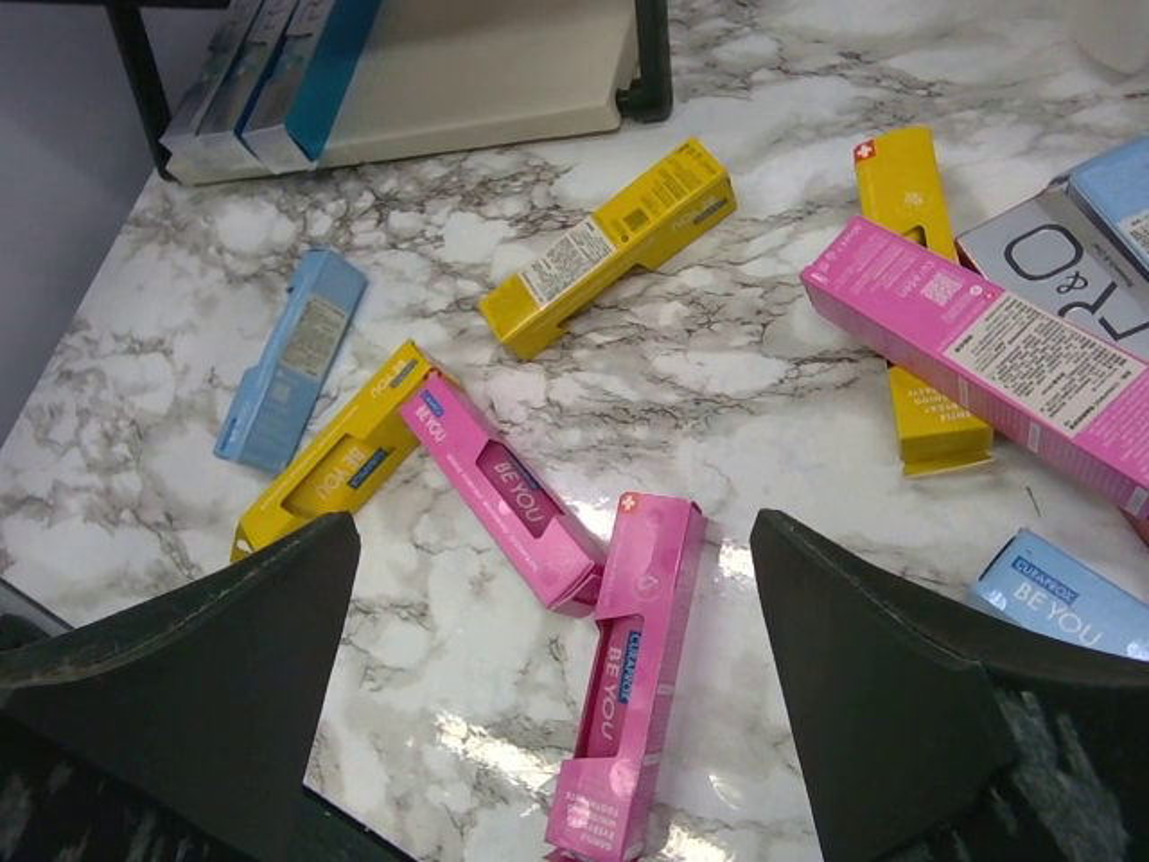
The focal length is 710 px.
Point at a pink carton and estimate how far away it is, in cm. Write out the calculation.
Location: (1060, 390)
Edges: (966, 409), (1032, 306)
Apparent span = √((1032 − 966)² + (409 − 306)²) = 122 px
Physical span ≈ 4.5 cm
Depth = focal length × physical span / apparent span = 710 × 4.5 / 122 = 26.2 cm
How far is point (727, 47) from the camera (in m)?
0.462
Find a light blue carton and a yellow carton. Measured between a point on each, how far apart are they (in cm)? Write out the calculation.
Light blue carton: at (277, 394), depth ≈ 47.7 cm
Yellow carton: at (684, 196), depth ≈ 38.8 cm
Difference across the image ≈ 28.3 cm
Depth difference = 47.7 − 38.8 = 8.9 cm
Total distance = √(difference across the image² + depth difference²) = √(28.3² + 8.9²) = 29.7 cm
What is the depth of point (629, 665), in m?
0.317
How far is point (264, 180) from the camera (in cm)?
63.3
